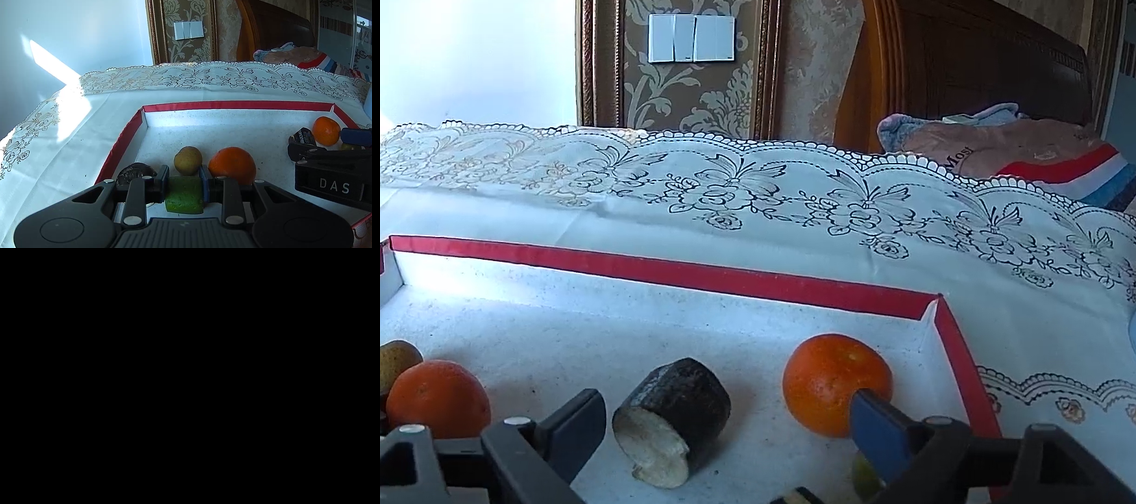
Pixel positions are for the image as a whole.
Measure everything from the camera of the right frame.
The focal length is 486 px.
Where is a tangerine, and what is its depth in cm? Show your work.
Pixel: (833, 383)
Edge pixels: (793, 417), (873, 348)
Span in pixels = sqrt((873 - 793)^2 + (417 - 348)^2) = 106 px
True span: about 4.1 cm
Depth = focal length * true span / span in pixels = 486 * 4.1 / 106 = 18.8 cm
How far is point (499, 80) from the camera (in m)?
0.71
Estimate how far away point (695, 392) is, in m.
0.16
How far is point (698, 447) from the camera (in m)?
0.15
